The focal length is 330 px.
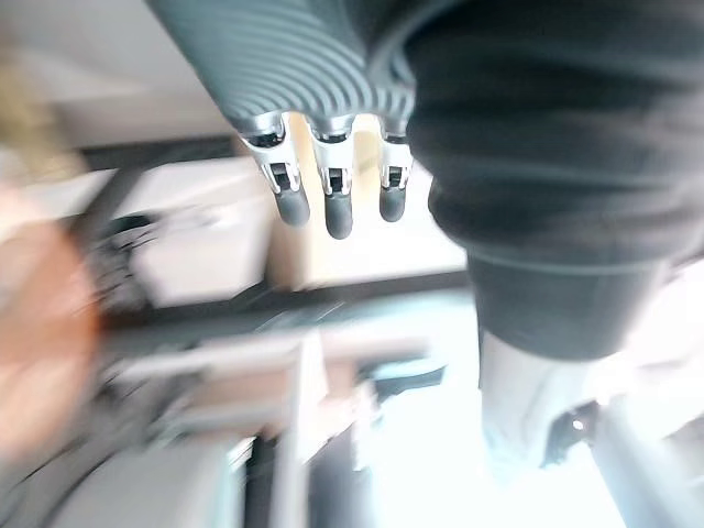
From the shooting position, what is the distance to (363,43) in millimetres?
49

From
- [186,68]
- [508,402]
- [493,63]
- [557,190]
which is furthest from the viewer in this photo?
[186,68]

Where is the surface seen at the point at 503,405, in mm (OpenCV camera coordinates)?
(43, 40, 101)

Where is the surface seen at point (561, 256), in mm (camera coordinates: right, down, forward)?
(31, -2, 52)

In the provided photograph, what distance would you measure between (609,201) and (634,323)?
23 mm

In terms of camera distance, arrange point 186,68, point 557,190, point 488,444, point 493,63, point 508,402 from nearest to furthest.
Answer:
point 493,63 → point 557,190 → point 508,402 → point 488,444 → point 186,68

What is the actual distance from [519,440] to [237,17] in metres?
0.13

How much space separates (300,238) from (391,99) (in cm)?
15.6

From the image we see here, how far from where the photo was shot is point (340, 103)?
2.64 inches

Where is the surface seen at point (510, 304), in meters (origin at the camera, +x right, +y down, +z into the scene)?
(0.031, 0.007, 0.069)

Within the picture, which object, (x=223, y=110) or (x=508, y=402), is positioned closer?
(x=223, y=110)

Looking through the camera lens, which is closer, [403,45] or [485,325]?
[403,45]

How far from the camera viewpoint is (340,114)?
7.2cm

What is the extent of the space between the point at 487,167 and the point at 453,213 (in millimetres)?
20

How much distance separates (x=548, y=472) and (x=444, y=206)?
4.09 inches

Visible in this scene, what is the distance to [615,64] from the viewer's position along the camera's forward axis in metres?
0.05

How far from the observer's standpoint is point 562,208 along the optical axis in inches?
2.52

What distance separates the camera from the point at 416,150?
7.0 cm

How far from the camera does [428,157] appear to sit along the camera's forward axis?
0.203 ft

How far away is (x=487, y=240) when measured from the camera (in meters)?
0.06

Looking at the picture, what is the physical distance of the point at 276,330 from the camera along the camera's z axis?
198 mm

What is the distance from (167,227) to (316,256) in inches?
5.37

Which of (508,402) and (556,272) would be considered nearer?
(556,272)
